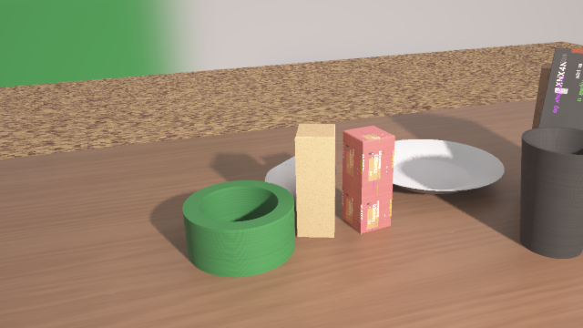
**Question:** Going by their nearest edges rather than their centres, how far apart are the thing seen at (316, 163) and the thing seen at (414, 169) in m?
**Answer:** around 0.08 m

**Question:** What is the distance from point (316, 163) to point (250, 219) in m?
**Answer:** around 0.10 m

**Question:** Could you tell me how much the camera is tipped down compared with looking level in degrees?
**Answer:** around 22 deg

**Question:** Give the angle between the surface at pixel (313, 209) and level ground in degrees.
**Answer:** around 90 deg

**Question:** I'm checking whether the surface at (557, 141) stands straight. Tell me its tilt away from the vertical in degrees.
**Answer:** around 7 deg

